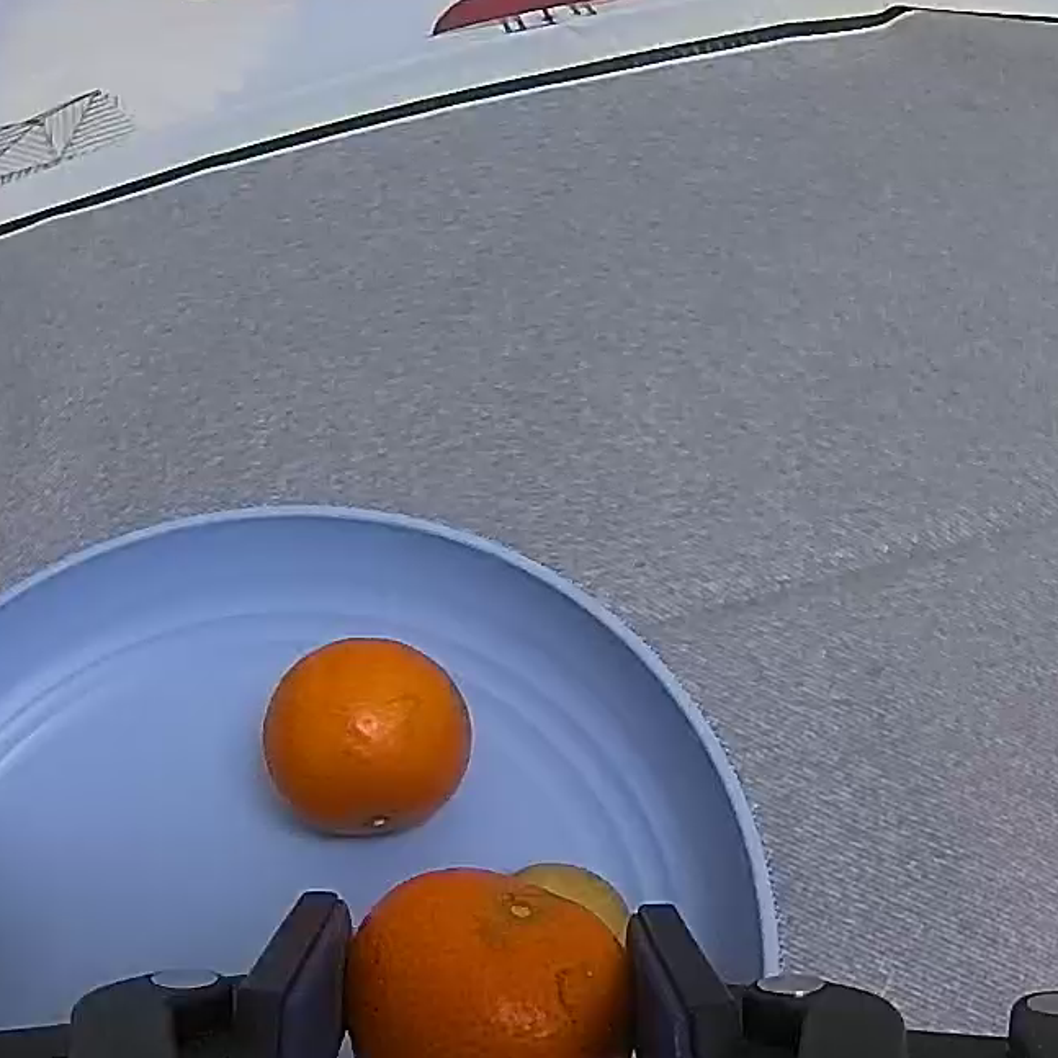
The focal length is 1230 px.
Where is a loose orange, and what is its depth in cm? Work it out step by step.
Location: (363, 731)
Opposite edges: (262, 737), (473, 737)
Size in the image = 473 - 262 = 211 px
Real size: about 3.9 cm
Depth = focal length * real size / size in the image = 1230 * 3.9 / 211 = 22.7 cm
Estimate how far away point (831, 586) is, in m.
0.259
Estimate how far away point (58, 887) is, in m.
0.242
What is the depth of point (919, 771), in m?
0.234
